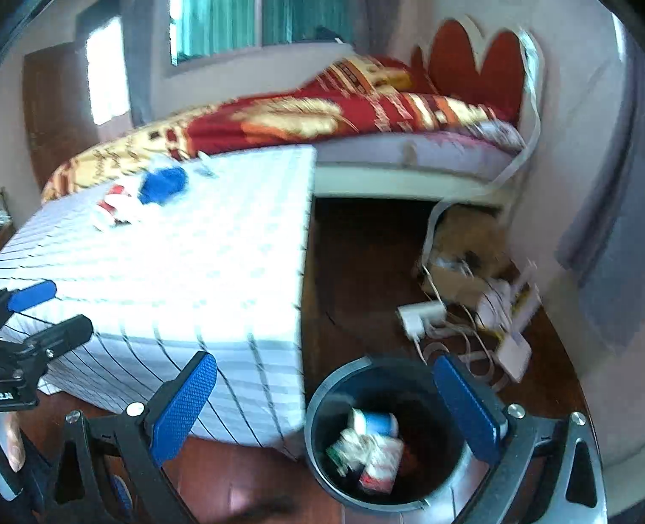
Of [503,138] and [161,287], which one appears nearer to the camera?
[161,287]

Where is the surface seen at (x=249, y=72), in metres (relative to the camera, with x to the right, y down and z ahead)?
(-0.572, -1.512, 1.603)

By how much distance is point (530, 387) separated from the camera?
49.6 centimetres

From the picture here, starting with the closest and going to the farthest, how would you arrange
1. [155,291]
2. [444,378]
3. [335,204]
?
[444,378] < [155,291] < [335,204]

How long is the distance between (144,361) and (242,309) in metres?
0.14

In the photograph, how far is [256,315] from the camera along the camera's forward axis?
0.20 m

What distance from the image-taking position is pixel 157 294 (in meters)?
0.21

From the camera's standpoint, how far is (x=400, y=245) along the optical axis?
0.99 metres

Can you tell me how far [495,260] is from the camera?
70.5 centimetres

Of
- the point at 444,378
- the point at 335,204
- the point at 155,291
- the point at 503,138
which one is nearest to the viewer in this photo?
the point at 444,378

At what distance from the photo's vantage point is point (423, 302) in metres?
0.76

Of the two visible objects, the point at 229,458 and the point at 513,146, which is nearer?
the point at 229,458

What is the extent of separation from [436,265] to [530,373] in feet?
1.50

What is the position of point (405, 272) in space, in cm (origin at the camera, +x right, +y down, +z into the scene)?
(28.8, 3.6, 87.5)

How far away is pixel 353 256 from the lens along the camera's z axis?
950 millimetres

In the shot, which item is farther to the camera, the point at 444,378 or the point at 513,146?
the point at 513,146

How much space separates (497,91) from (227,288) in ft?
3.57

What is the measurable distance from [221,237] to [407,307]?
1.850 feet

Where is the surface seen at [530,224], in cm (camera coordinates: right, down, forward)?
(72.1, -14.4, 68.4)

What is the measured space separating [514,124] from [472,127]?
214mm

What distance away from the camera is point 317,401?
1.051ft

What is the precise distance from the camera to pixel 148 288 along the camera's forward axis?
0.22 metres

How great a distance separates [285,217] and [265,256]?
0.256 feet
